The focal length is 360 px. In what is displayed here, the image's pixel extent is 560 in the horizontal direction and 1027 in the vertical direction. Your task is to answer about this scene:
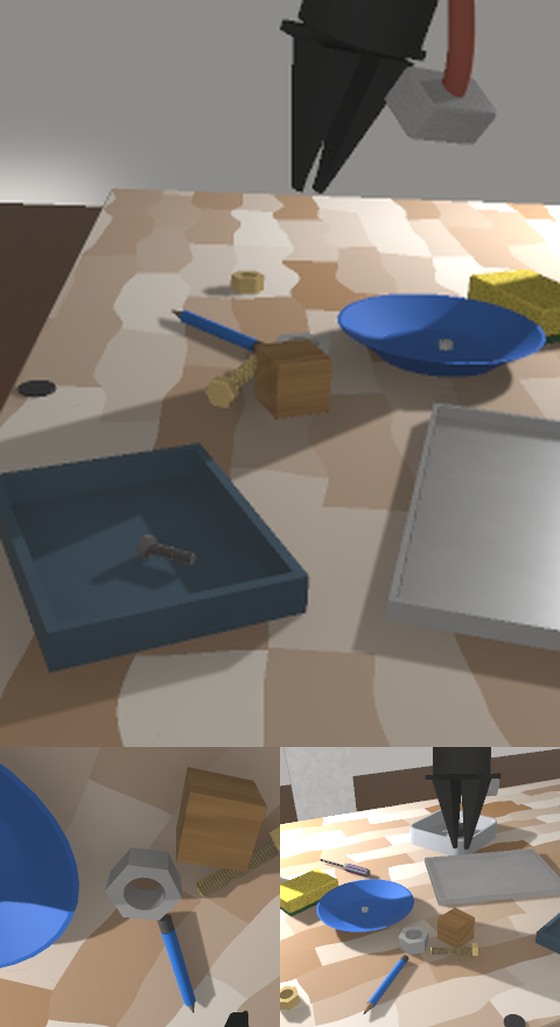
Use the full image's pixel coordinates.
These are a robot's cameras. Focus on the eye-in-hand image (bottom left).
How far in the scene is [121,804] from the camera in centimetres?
20.7

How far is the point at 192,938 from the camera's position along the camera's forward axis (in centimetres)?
26.4

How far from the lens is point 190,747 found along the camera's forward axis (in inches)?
7.25

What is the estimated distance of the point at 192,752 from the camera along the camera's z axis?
0.608 ft

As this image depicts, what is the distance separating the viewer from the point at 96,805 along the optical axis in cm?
20.9

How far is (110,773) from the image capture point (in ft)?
0.648
